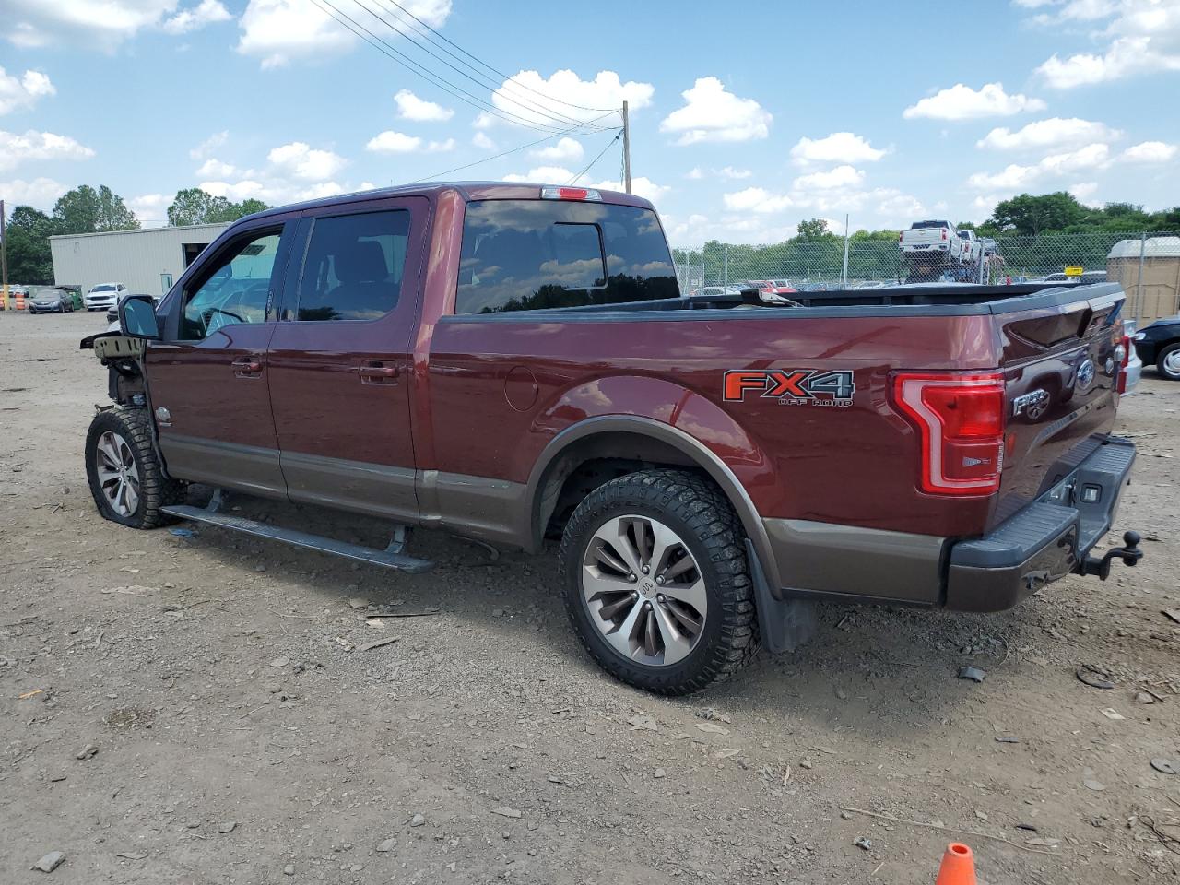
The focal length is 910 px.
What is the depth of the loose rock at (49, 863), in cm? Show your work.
Endpoints: (37, 871), (62, 852)
Real span ≈ 8.8 cm
Span in the image = √((62 − 37)² + (871 − 852)²) = 31 px
Distance from the camera = focal length × real span / span in the image = 910 × 8.8 / 31 = 258.3 cm
